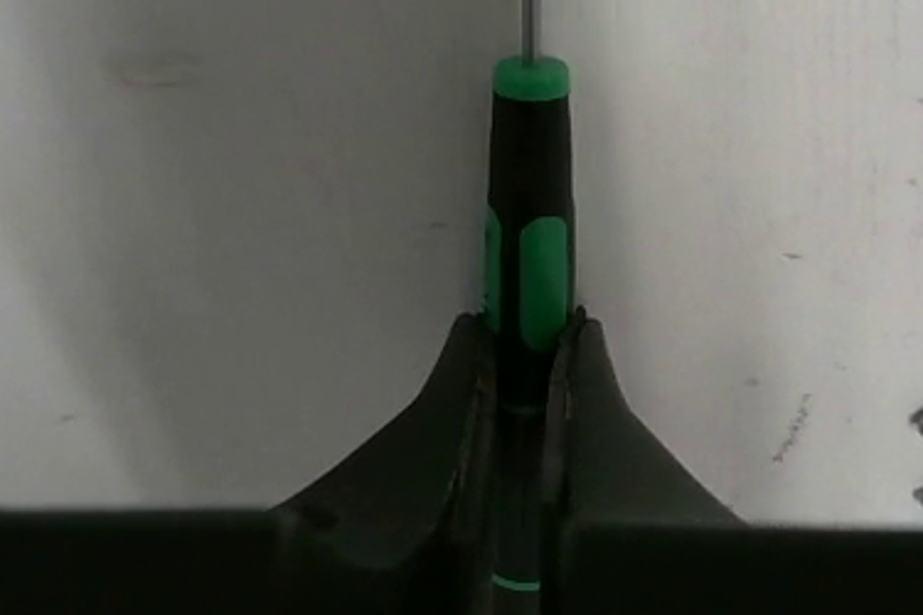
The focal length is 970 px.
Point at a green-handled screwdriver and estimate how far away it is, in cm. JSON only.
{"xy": [530, 143], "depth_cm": 12.4}
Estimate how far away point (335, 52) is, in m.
0.129
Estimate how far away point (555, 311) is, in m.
0.132
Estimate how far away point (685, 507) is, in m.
0.080
